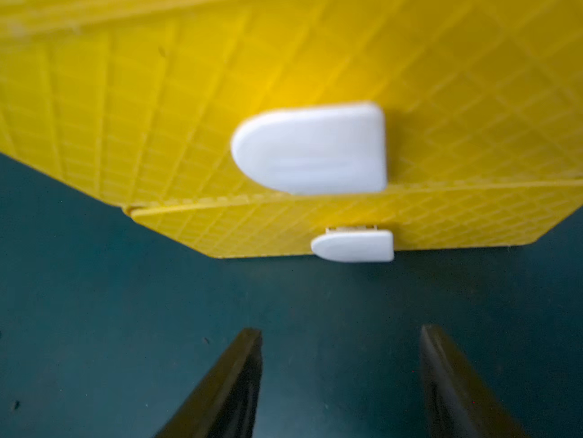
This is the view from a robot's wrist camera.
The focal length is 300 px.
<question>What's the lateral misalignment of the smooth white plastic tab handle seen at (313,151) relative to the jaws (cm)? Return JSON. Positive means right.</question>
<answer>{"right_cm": -0.8}</answer>
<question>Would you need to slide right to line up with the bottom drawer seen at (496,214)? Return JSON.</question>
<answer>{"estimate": true}</answer>
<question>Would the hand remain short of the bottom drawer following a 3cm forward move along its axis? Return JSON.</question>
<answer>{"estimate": true}</answer>
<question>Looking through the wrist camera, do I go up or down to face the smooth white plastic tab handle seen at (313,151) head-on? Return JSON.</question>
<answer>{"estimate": "up"}</answer>
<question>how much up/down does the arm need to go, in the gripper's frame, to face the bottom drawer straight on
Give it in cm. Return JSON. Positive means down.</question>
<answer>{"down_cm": -2.0}</answer>
